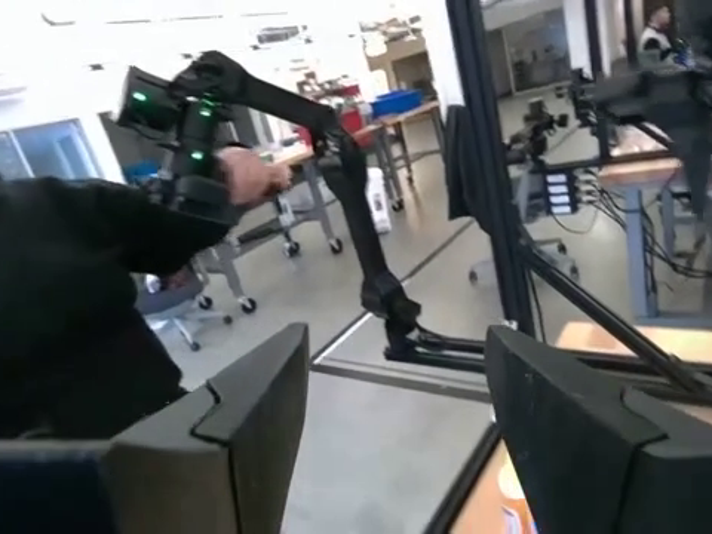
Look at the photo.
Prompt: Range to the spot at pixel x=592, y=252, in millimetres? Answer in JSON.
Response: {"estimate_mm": 3068}

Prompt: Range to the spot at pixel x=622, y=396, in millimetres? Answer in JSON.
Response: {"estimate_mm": 70}

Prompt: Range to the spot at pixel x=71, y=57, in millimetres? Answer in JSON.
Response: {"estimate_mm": 4517}

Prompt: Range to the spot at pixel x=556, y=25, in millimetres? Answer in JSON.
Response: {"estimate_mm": 4781}

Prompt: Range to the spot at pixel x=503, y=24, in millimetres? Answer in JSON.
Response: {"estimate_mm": 4852}

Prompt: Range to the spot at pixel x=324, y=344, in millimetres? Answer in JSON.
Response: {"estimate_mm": 2906}

